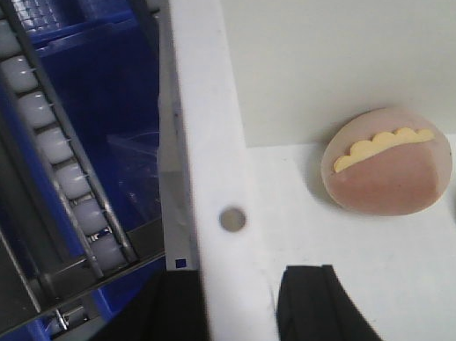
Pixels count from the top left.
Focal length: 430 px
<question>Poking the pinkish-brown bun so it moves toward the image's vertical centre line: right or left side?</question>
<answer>Right.</answer>
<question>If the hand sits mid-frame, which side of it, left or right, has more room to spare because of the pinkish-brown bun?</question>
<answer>Left.</answer>
